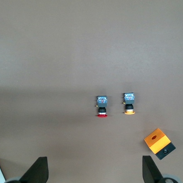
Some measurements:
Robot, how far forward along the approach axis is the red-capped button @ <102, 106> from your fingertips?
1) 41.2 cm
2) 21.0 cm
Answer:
1
